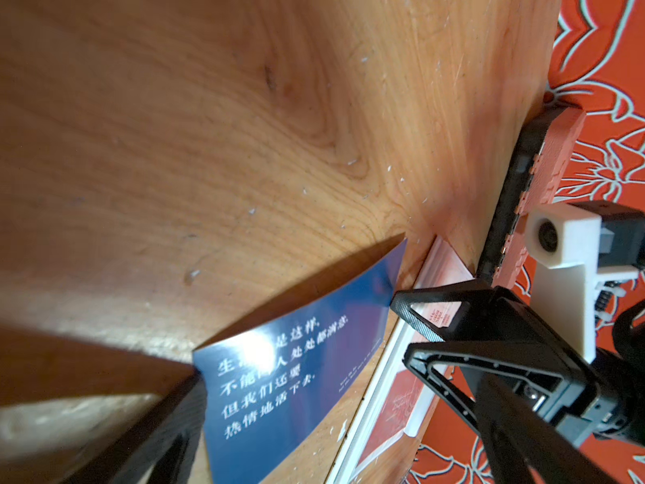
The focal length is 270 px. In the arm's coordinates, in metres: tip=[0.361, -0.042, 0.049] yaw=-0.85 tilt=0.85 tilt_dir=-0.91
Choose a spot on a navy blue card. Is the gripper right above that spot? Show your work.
Navy blue card: pixel (281, 372)
Going straight down, the gripper lands at: (277, 334)
Gap right in the image: about -0.001 m
Gap up in the image: about -0.023 m
Image right, in the arm's axes = (cos(yaw), sin(yaw)) = (cos(-0.85), sin(-0.85)) = (0.660, -0.751)
Image up, in the arm's axes = (-sin(yaw), cos(yaw)) = (0.751, 0.660)
Move = gap right * image right + gap up * image up = -0.001 * (0.660, -0.751) + (-0.023) * (0.751, 0.660) = (-0.018, -0.014) m
Target = tip + move = (0.361, -0.042) + (-0.018, -0.014) = (0.343, -0.056) m
Distance to move = sqrt((-0.018)^2 + (-0.014)^2) = 0.023 m
Lined up (within 0.02 m)? 0.023 >= 0.02, so no
